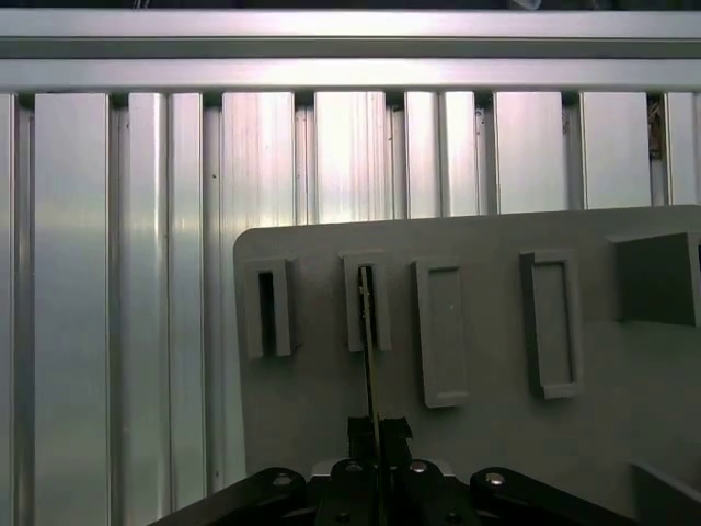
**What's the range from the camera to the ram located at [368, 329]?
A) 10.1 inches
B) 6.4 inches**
B) 6.4 inches

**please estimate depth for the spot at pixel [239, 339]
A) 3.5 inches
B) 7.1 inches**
B) 7.1 inches

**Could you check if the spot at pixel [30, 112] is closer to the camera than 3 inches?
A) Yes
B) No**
B) No

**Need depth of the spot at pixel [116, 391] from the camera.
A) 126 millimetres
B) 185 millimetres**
B) 185 millimetres

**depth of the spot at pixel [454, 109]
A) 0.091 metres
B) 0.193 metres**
B) 0.193 metres

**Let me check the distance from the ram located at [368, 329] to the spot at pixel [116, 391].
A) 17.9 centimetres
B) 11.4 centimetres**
B) 11.4 centimetres

